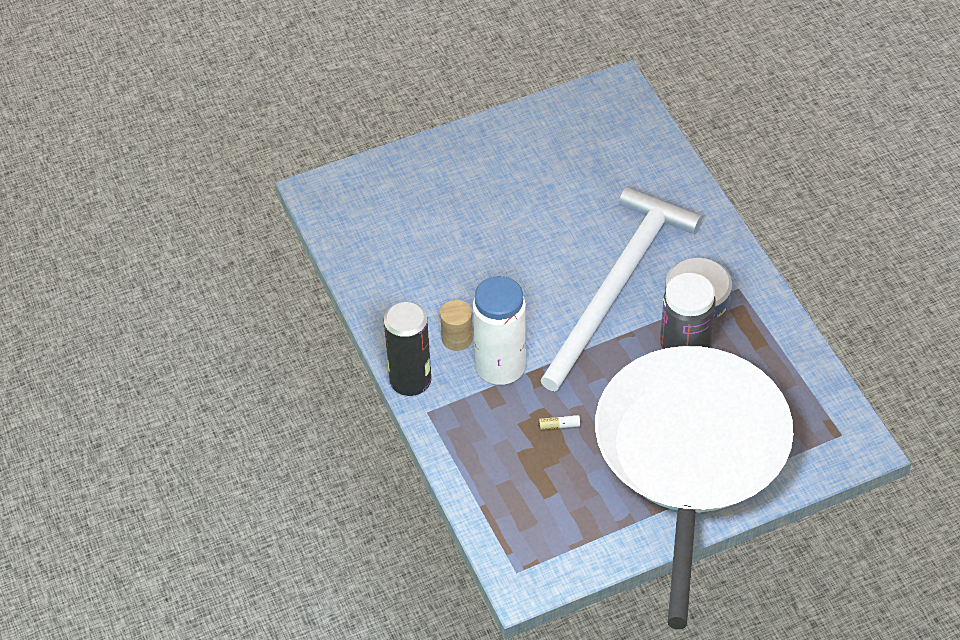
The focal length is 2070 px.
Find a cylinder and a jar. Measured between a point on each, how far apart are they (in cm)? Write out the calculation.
Cylinder: pixel (456, 325), depth ≈ 260.4 cm
Jar: pixel (499, 330), depth ≈ 251.5 cm
Gap in the image plane ≈ 5.4 cm
Depth gap = 260.4 − 251.5 = 8.9 cm
Distance = √(gap in the image plane² + depth gap²) = √(5.4² + 8.9²) = 10.4 cm
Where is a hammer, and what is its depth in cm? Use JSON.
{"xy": [618, 276], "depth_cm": 268.2}
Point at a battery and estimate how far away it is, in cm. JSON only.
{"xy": [559, 422], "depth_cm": 256.0}
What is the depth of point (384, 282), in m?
2.717
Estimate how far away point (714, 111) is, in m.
3.909
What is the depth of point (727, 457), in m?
2.534
